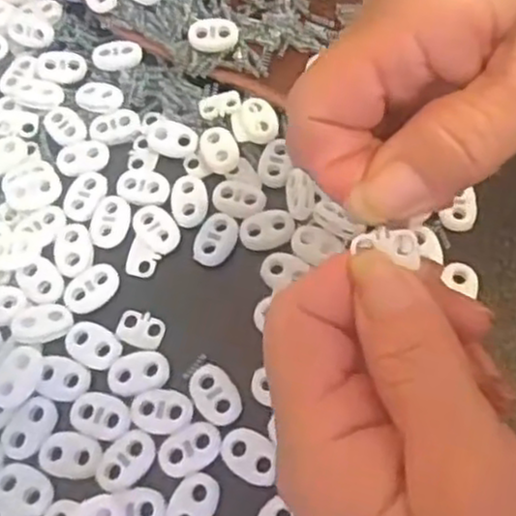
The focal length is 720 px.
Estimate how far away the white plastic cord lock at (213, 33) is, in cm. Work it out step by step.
Opposite edges: (187, 36), (239, 36)
True span ≈ 2.4 cm
Span in pixels = 239 − 187 = 52 px
Depth = focal length × true span / span in pixels = 720 × 2.4 / 52 = 33.2 cm
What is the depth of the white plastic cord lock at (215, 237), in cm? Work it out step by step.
Opposite edges: (215, 213), (215, 267)
True span ≈ 2.2 cm
Span in pixels = 267 − 213 = 54 px
Depth = focal length × true span / span in pixels = 720 × 2.2 / 54 = 29.3 cm
